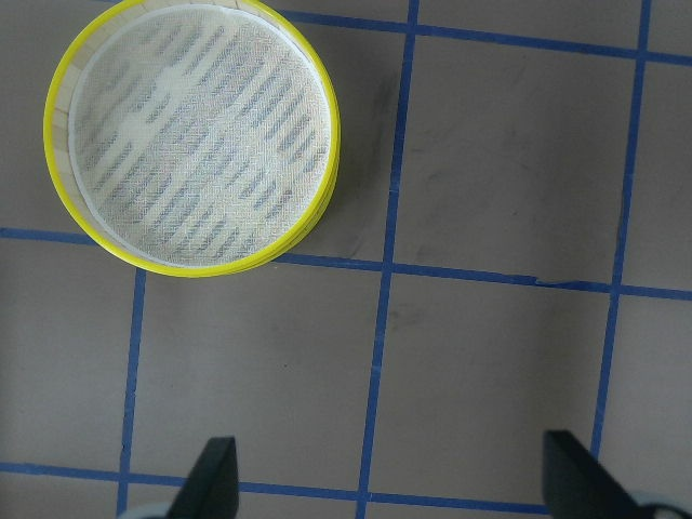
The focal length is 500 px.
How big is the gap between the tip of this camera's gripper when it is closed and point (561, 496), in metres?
0.053

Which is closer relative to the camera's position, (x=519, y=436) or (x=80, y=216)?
(x=80, y=216)

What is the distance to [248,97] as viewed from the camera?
407 millimetres

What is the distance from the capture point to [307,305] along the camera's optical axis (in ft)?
1.653

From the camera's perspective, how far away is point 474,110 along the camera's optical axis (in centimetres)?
49.9

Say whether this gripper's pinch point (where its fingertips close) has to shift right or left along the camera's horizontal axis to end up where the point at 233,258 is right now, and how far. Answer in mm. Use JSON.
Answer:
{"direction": "left", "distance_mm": 108}

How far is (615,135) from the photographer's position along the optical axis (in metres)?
0.505

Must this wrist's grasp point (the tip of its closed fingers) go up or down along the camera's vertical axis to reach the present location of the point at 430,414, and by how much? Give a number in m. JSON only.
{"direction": "down", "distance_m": 0.103}

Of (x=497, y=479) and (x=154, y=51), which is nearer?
(x=154, y=51)

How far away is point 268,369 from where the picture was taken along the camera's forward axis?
506 millimetres

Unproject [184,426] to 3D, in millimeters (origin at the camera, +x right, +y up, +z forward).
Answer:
(-170, -173, 506)

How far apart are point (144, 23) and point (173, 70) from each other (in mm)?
41

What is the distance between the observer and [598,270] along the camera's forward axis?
0.512 meters

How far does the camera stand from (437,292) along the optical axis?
50.8cm

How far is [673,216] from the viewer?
0.512 metres

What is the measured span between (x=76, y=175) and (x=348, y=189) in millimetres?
239

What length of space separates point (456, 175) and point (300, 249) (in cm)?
17.4

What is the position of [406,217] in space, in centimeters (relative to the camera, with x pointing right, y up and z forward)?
(5.4, 3.9, 50.3)

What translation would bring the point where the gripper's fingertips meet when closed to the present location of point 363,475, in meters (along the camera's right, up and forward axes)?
(0.001, -0.166, 0.355)

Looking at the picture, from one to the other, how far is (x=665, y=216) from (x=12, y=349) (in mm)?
674

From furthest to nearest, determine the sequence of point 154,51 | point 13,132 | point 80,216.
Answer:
1. point 13,132
2. point 154,51
3. point 80,216

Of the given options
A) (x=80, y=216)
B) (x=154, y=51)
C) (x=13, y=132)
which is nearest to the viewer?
(x=80, y=216)

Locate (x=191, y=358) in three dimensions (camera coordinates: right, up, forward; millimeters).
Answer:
(-162, -103, 503)

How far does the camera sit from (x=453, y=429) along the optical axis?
51.5 centimetres

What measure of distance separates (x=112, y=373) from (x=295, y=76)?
0.342 metres

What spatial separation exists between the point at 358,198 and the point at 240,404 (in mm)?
241
